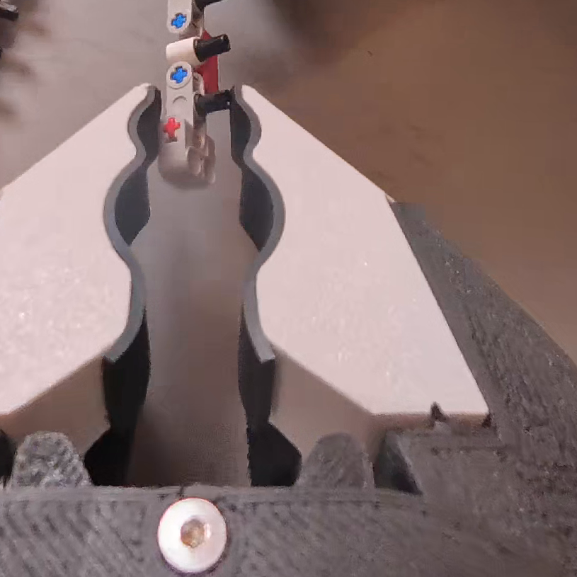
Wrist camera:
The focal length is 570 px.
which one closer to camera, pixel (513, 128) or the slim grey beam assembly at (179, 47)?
The slim grey beam assembly at (179, 47).
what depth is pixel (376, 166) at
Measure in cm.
19.8 centimetres.
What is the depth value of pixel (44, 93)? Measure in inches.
6.2 inches.
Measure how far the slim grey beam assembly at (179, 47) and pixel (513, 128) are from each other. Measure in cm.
14.7 centimetres.
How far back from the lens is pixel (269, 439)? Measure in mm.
162 millimetres.
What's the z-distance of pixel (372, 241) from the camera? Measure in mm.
92 millimetres.
